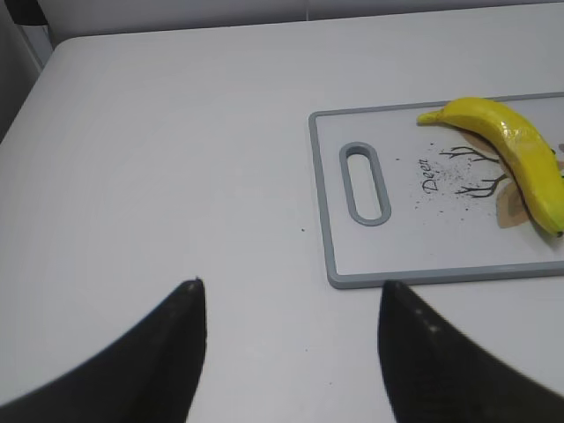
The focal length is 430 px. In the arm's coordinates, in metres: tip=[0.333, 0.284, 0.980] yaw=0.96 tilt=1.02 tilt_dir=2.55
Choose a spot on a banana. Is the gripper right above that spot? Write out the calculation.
Banana: at (517, 141)
Going straight down, the gripper lands: below the image
Error right in the image ≈ 0.215 m
Error up in the image ≈ 0.256 m
Image right, in the arm's axes = (cos(yaw), sin(yaw)) = (cos(0.96), sin(0.96)) = (0.574, 0.819)
Image up, in the arm's axes = (-sin(yaw), cos(yaw)) = (-0.819, 0.574)
Move = error right × image right + error up × image up = 0.215 × (0.574, 0.819) + 0.256 × (-0.819, 0.574) = (-0.086, 0.323) m
Goal = tip + move = (0.333, 0.284) + (-0.086, 0.323) = (0.247, 0.607) m
Length of the move = √((-0.086)² + 0.323²) = 0.334 m
Lined up (within 0.02 m)? 0.334 ≥ 0.02, so no
